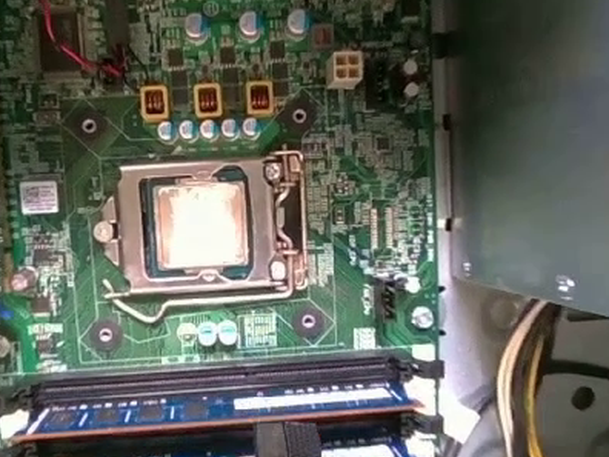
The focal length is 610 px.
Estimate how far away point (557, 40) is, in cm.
15.9
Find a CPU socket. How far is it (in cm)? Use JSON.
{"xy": [209, 231], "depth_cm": 21.6}
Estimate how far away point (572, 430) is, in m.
0.25
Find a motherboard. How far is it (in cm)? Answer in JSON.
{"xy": [120, 139], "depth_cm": 21.6}
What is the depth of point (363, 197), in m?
0.22
